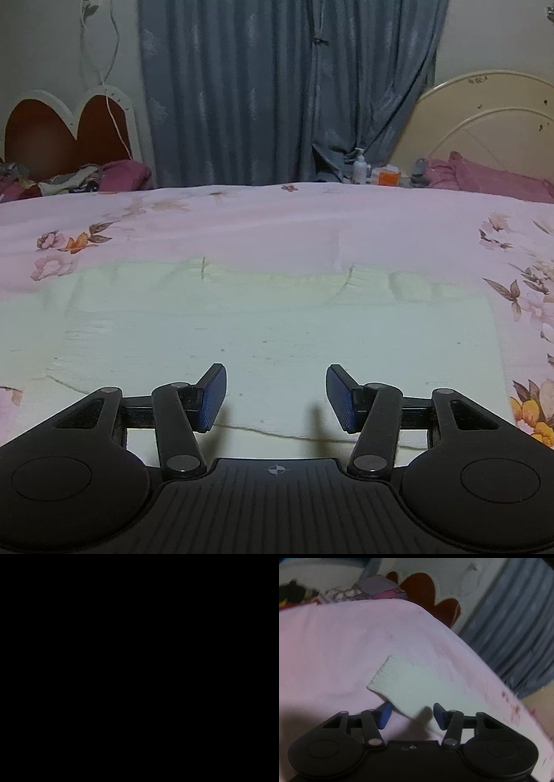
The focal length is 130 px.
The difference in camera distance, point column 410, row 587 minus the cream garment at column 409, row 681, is forty-nine inches.
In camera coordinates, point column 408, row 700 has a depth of six inches.
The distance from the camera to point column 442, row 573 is forty-seven inches.
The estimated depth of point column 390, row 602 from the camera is twelve inches.
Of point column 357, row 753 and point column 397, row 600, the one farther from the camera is point column 397, row 600.
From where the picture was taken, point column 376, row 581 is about forty-seven inches away.
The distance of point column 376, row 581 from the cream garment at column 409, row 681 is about sixty-three inches.
